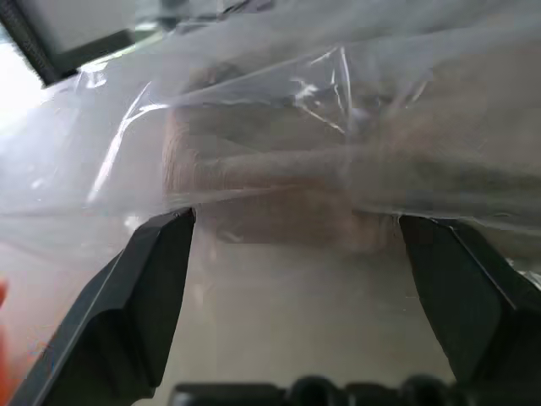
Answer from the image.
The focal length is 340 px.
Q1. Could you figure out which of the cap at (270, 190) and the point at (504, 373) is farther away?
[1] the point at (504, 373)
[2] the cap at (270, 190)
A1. 2

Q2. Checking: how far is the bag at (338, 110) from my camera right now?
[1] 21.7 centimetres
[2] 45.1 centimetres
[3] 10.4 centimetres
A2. 3

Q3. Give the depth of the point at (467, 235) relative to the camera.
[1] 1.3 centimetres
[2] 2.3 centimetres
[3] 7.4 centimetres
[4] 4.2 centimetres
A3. 3

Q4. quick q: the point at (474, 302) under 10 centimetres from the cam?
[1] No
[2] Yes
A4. 2

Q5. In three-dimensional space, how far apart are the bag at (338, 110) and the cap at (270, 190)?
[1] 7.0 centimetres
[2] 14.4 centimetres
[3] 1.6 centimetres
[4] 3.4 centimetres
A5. 4

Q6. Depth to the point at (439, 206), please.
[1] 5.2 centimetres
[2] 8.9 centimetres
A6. 2

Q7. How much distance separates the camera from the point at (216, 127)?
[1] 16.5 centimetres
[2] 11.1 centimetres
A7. 2

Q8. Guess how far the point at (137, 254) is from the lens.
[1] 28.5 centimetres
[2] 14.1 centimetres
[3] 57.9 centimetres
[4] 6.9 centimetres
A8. 4

